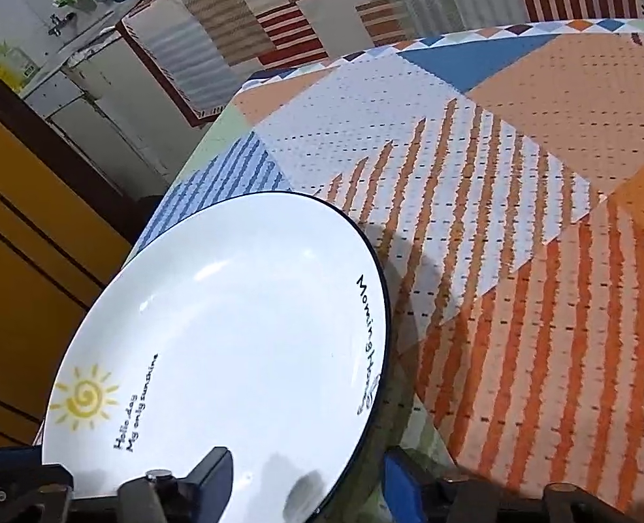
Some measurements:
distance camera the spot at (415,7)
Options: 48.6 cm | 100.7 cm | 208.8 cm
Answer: 100.7 cm
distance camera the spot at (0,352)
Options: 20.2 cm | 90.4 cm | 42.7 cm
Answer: 42.7 cm
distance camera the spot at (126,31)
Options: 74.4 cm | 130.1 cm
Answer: 130.1 cm
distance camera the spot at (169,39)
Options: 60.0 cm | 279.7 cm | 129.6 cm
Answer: 129.6 cm
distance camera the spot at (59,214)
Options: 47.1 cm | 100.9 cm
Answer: 47.1 cm
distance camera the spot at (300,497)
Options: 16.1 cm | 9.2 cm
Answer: 16.1 cm
